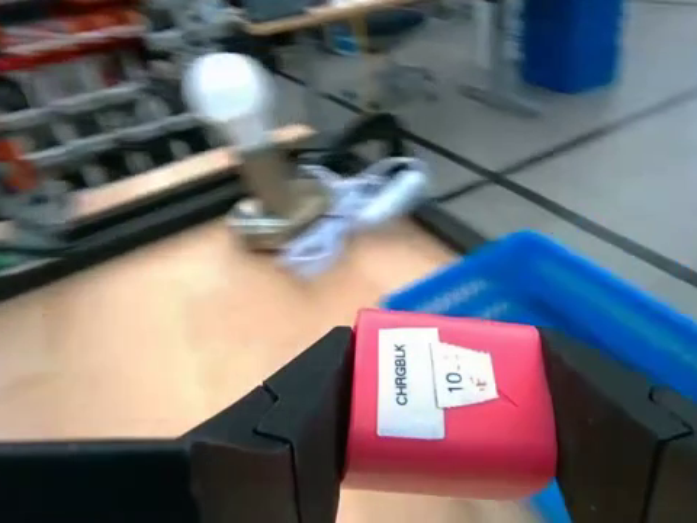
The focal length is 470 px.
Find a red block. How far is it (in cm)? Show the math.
Pixel: (449, 401)
Edges: (353, 398), (551, 413)
Apparent size = sqrt((551 - 353)^2 + (413 - 398)^2) = 199 px
True size ≈ 3.7 cm
Distance from the camera = focal length * true size / apparent size = 470 * 3.7 / 199 = 8.7 cm
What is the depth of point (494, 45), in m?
2.638
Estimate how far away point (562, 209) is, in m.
1.861
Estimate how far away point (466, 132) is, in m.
2.545
